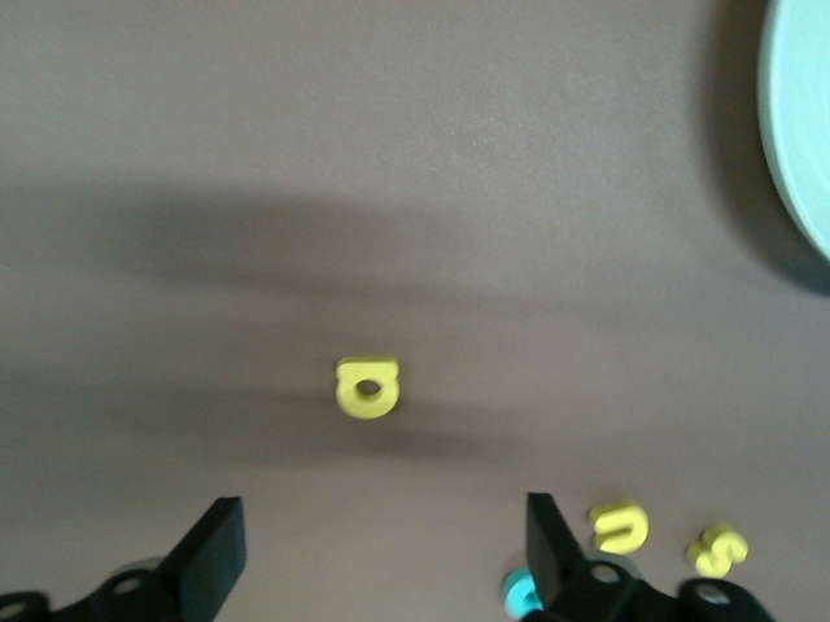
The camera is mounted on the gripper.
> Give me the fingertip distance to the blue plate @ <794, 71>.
0.205 m
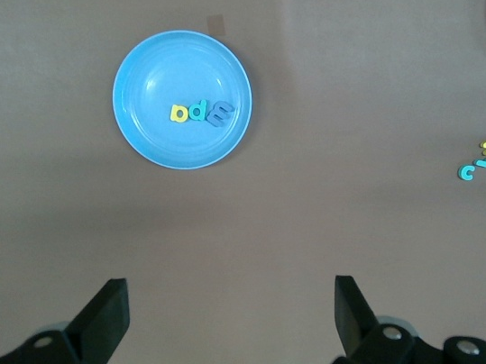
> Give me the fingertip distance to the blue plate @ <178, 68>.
0.404 m
